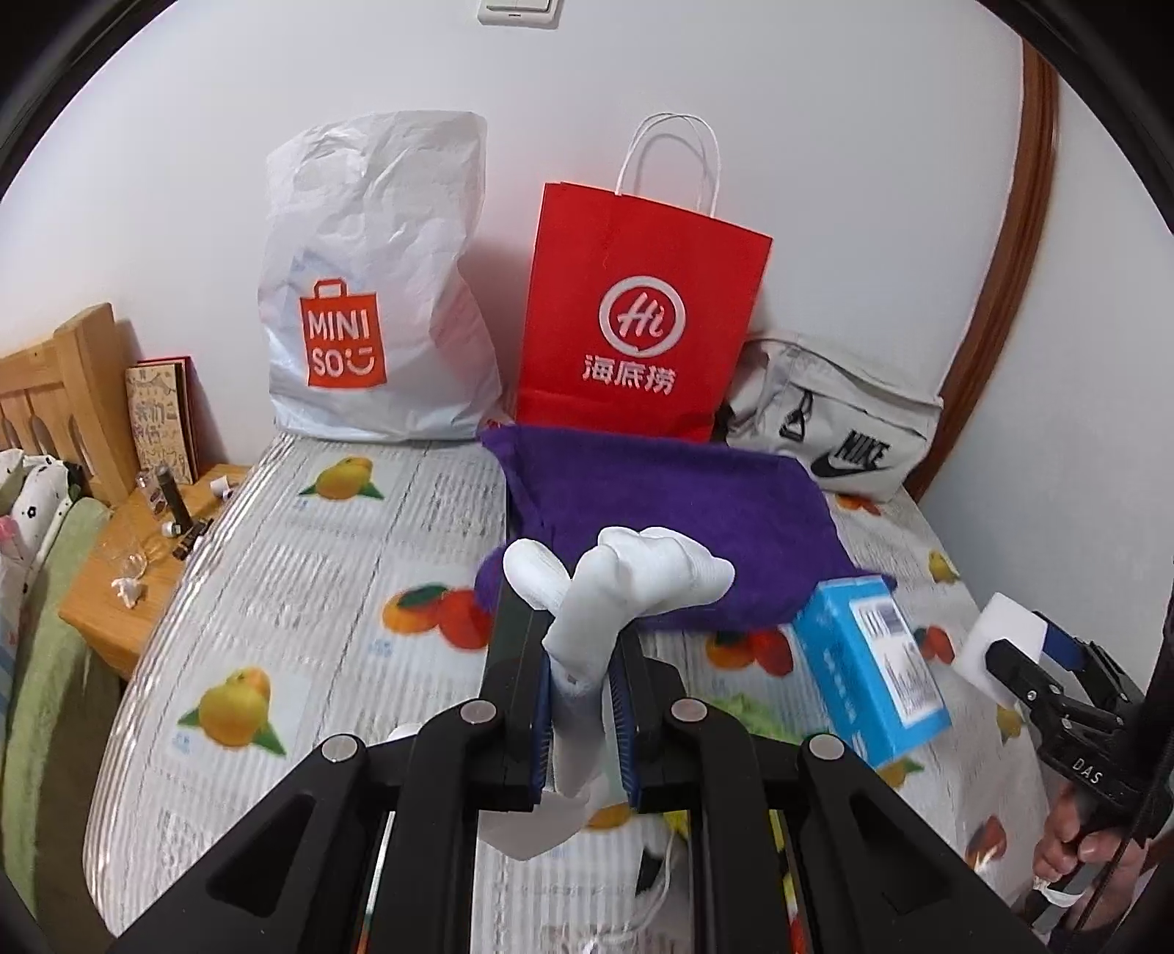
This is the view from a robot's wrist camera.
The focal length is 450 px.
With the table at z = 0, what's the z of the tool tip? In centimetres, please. Approx. 16.9 centimetres
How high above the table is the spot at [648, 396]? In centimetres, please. Approx. 6.9 centimetres
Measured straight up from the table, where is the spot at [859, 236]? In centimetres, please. Approx. 33.0 centimetres
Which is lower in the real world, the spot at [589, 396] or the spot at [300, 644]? The spot at [300, 644]
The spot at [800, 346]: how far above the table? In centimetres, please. Approx. 16.6 centimetres
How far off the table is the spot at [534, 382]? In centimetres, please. Approx. 5.8 centimetres
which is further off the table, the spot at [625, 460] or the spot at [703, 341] The spot at [703, 341]
